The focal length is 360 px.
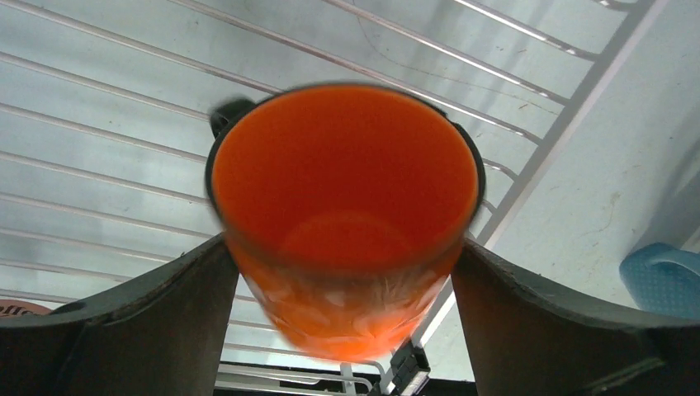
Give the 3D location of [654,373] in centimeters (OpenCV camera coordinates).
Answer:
(4.6, 2.6, 5.3)

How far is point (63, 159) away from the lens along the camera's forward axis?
8.39 inches

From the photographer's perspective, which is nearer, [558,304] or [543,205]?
[558,304]

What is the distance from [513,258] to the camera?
32.2cm

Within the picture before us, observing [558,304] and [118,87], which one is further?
[118,87]

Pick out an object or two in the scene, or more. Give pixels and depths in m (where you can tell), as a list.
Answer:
- rack rods (102, 133): 0.207 m
- orange cup (342, 190)

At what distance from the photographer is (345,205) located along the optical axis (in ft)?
0.468

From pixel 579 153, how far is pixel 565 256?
0.364ft

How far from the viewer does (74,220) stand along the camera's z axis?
235 millimetres

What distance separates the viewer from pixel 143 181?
22.9 cm

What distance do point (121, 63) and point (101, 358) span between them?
7.15 inches

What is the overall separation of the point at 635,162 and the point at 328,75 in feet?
0.847

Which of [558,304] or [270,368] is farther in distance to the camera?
[270,368]

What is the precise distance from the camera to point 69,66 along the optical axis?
0.616ft

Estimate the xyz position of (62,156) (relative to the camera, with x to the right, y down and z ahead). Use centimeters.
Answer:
(-17.5, -2.6, 21.2)

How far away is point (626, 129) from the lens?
0.871 ft

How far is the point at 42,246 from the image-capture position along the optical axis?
0.241 meters

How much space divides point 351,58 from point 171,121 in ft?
0.373
